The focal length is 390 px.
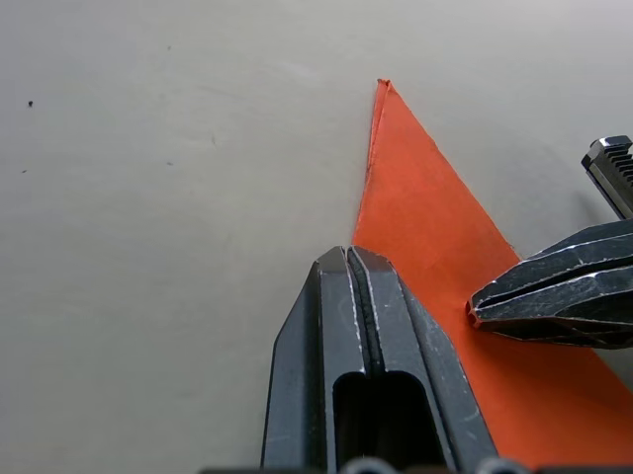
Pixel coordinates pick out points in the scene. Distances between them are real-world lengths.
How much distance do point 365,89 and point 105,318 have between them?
118 millimetres

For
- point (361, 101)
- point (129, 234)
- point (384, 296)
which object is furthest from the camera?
point (361, 101)

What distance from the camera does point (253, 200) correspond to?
11.0cm

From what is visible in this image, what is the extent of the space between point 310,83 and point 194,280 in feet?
0.277

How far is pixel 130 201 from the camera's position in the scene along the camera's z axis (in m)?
0.098

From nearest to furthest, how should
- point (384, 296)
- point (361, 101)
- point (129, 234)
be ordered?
point (384, 296) < point (129, 234) < point (361, 101)

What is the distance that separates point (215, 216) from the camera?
104mm

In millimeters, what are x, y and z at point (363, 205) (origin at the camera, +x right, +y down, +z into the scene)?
(13, -9, 113)

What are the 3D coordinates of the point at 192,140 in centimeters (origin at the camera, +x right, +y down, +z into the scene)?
(-3.6, -2.8, 11.3)

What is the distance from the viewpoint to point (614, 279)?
9.5cm

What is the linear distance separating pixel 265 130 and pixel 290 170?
1.6 centimetres

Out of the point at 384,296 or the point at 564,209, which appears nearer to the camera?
the point at 384,296

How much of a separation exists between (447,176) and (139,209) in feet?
0.329

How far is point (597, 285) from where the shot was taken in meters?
0.097

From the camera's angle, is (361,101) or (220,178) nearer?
(220,178)

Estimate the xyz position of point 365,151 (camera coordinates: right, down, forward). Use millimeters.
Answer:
(17, -29, 135)

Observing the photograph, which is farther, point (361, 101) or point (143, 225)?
point (361, 101)

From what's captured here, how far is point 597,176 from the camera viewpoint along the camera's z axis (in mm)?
143

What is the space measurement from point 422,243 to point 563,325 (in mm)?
42

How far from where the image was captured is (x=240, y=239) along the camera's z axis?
0.103 metres

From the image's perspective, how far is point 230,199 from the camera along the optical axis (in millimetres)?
108

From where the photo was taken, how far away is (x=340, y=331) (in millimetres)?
63
